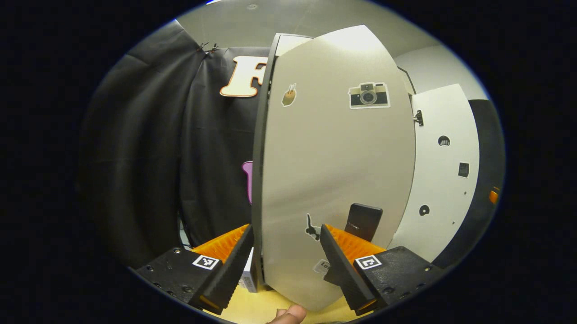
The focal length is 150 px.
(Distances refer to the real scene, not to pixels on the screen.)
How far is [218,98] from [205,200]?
559 millimetres

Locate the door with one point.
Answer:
(333, 180)

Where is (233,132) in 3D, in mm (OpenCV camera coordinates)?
(-247, -163, 606)

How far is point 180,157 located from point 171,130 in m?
0.145

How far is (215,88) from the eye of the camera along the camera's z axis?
0.555m

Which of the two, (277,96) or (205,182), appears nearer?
(277,96)

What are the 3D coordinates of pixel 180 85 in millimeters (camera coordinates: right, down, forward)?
(-493, -412, 421)

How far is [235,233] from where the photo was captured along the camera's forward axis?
0.116 m

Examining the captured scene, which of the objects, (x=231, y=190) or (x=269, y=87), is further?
(x=231, y=190)

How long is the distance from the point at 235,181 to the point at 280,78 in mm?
529

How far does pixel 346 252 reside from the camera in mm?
84

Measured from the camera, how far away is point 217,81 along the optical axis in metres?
0.551

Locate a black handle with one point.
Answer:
(363, 221)

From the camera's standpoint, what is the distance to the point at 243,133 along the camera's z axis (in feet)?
2.017

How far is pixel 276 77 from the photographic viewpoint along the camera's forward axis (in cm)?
26.7

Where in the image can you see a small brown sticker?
(289, 95)

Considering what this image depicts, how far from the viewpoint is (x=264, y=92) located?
27.1cm

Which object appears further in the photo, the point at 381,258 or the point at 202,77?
the point at 202,77

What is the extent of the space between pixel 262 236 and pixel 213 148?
49.1cm

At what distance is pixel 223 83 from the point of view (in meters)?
0.556
